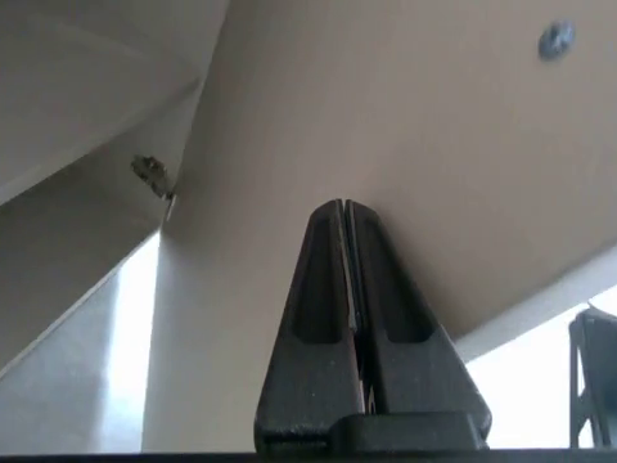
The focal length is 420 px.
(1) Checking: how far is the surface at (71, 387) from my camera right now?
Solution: approximately 0.587 m
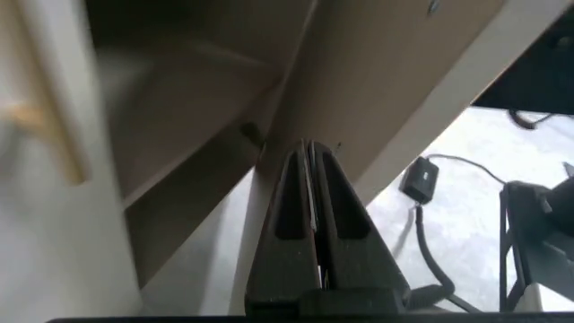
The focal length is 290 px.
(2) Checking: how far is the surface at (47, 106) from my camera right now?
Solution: approximately 0.152 m
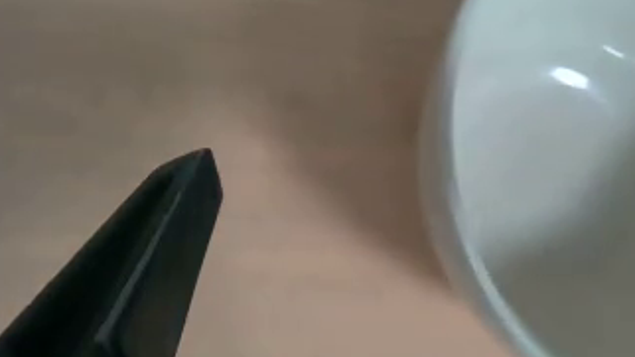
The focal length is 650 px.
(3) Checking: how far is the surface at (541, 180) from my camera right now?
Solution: approximately 0.223 m
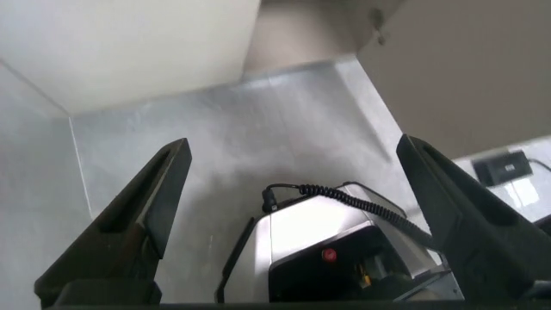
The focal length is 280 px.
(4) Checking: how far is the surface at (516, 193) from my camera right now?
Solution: approximately 1.030 m
